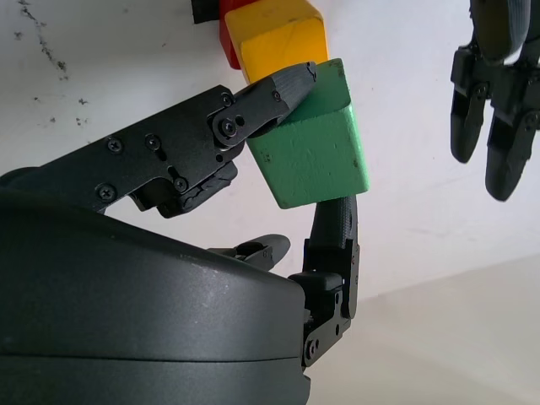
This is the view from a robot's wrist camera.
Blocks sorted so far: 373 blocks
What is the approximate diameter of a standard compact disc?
About 12 centimetres.
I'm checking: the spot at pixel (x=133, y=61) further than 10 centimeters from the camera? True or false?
true
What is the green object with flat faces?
A green block.
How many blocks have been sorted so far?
373 blocks.
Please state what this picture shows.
The picture shows black robotic gripper fingers around a green block, with yellow and red objects beside it on a pale surface.
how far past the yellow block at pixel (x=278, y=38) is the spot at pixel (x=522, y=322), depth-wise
52.6 centimeters
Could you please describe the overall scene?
A black robotic gripper with jointed fingers is positioned around a green block. A yellow block and a red object are located next to it, above a pale surface with dark marks. Additional black finger-like parts are visible on the right side.
